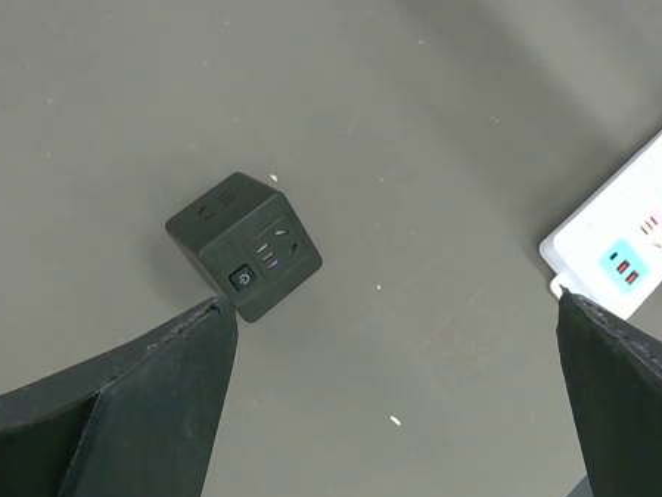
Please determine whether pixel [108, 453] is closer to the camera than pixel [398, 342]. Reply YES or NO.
YES
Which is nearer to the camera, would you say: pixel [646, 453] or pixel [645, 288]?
Pixel [646, 453]
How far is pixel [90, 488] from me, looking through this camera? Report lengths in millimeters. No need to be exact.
85 mm
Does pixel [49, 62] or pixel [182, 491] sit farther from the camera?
Pixel [49, 62]
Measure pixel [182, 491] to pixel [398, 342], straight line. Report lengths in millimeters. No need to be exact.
288 mm
